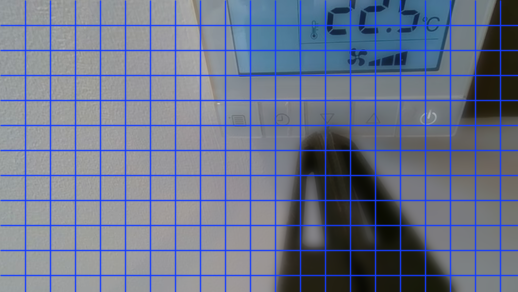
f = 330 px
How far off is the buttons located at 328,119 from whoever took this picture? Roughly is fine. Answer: 12cm
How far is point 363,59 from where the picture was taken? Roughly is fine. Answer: 10cm
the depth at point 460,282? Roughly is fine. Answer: 18cm
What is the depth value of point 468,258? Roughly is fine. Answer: 17cm
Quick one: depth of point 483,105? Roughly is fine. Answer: 11cm
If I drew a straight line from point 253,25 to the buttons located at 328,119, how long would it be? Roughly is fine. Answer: 4cm
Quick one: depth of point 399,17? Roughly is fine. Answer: 10cm
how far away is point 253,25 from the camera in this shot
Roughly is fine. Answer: 10cm
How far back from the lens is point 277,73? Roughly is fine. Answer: 11cm
